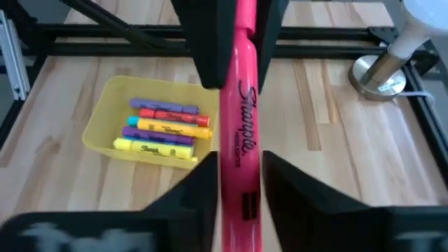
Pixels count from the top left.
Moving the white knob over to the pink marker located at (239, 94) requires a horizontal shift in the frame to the left.
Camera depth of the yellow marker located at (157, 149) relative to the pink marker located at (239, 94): farther.
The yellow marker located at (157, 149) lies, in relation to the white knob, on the left side of it in the image.
